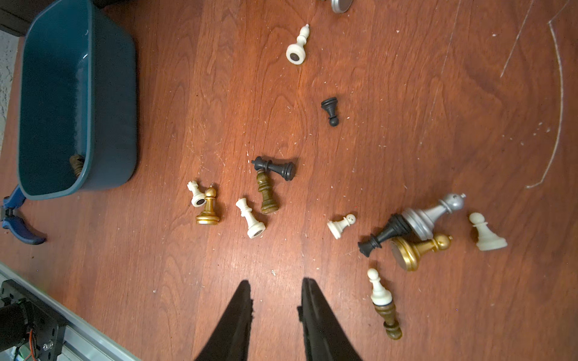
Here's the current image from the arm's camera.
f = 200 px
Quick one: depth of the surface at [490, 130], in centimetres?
I'd say 15 cm.
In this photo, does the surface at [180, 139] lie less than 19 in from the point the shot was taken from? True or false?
True
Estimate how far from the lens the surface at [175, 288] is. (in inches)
Close to 10 in.
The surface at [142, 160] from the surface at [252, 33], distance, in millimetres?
Roughly 214 mm in a straight line.
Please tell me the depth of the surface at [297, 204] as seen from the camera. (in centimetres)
The surface at [297, 204] sits about 20 cm away.
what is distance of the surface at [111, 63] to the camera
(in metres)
Around 0.26 m.
